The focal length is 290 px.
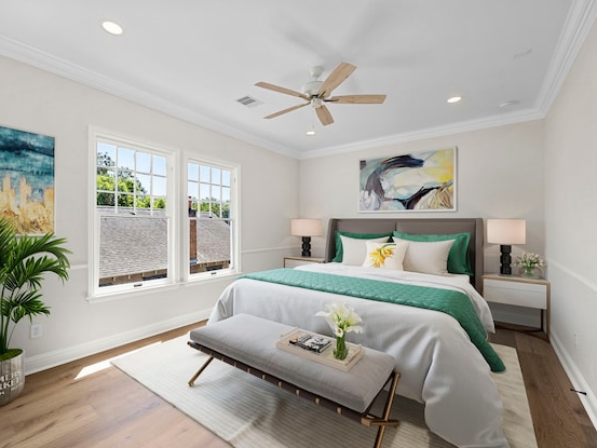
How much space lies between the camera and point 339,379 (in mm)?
1555

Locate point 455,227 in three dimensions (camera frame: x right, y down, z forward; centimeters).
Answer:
(210, 4, 405)

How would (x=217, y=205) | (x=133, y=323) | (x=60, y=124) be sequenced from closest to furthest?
(x=60, y=124), (x=133, y=323), (x=217, y=205)

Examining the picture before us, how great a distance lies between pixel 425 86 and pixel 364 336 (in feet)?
8.29

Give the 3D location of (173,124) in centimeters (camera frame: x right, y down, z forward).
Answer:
(-153, -121, 342)

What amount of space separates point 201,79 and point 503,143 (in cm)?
379

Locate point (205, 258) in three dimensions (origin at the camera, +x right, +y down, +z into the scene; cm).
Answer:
(-129, 48, 391)

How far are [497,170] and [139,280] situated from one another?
15.3 ft

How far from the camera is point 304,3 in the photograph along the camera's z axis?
188 centimetres

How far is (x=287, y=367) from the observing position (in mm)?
1702

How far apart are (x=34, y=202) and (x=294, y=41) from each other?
2.53 metres

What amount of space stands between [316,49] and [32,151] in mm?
2530

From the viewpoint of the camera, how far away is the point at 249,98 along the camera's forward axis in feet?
10.6

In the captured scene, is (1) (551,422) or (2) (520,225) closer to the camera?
(1) (551,422)

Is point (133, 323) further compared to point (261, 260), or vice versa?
point (261, 260)

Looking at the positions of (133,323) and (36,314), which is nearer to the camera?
(36,314)

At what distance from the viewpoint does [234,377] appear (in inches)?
92.9

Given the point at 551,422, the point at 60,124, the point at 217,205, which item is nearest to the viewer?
the point at 551,422

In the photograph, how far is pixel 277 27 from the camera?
2084 mm

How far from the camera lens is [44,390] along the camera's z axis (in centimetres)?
208

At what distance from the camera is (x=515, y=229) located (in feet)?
11.4

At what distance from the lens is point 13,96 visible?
2221mm

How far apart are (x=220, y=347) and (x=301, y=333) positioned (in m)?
0.58
